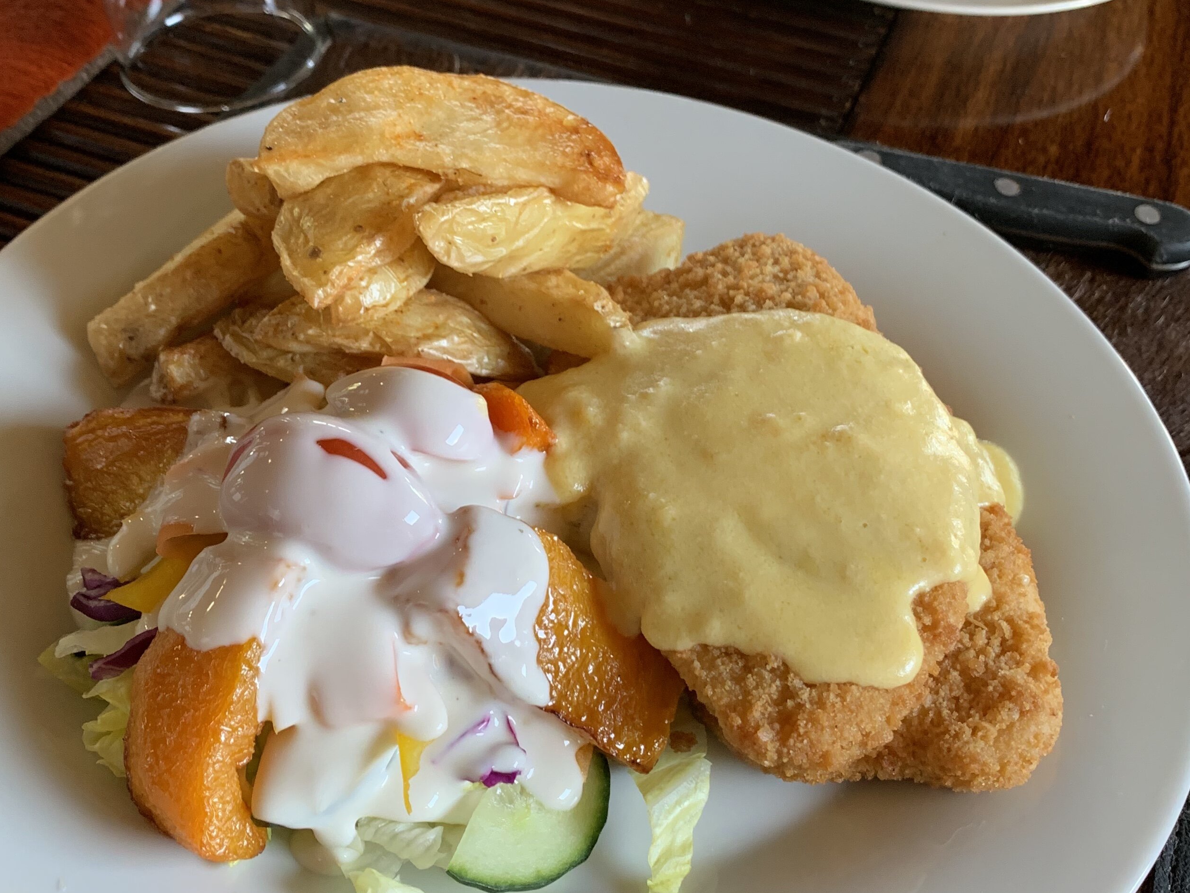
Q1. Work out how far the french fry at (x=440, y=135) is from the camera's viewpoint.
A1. Approximately 37.3 cm

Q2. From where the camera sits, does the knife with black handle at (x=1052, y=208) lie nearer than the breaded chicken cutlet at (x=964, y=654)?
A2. Nope

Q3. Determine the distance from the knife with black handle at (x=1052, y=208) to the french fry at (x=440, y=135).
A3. Approximately 17.0 cm

